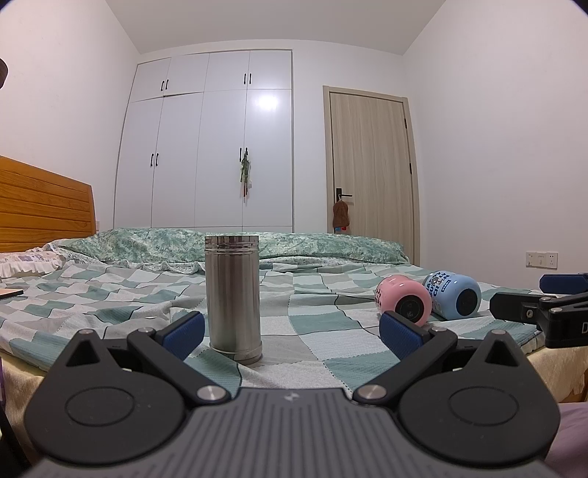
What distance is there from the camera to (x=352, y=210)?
8.254ft

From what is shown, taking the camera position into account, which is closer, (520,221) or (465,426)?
(465,426)

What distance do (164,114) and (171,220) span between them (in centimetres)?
111.5

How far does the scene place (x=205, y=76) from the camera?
238.3cm

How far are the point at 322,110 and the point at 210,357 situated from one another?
2.675 metres

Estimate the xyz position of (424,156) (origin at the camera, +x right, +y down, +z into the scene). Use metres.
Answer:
(1.321, -0.889, 2.467)

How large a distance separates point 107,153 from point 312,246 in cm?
226.2

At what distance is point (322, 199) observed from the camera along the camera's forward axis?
98.15 inches

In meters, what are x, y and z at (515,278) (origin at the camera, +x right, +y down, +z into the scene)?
(1.441, 0.218, 1.349)

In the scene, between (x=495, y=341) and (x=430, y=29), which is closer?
(x=495, y=341)

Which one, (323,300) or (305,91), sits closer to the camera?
(323,300)

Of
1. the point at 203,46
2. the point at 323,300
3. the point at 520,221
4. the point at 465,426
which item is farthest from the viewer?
the point at 203,46

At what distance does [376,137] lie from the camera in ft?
8.336

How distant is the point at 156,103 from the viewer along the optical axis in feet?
7.684

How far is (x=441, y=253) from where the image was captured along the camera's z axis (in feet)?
7.412

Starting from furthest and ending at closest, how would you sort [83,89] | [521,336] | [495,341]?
[83,89]
[521,336]
[495,341]

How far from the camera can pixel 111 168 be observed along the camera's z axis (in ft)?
7.267

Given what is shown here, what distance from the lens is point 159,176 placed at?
2.360m

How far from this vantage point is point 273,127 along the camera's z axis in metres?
2.451

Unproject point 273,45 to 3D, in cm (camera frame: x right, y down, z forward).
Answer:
(-22.8, -219.1, 244.4)

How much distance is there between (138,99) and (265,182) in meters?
1.745

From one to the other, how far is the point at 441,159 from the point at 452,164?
0.180 m

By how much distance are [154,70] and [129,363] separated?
3.359 metres
